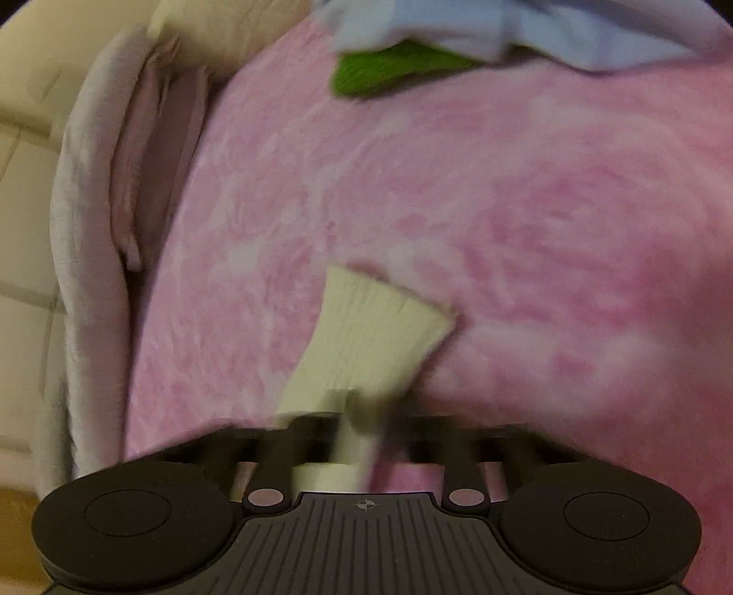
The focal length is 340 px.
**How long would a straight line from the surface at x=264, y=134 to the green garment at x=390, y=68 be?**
I get 18.4 cm.

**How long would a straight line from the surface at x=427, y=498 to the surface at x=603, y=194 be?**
I get 14.0 cm.

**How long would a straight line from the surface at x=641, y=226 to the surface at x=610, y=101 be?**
I get 7.2 cm.

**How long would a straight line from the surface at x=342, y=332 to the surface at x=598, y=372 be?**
I get 11.2 cm.

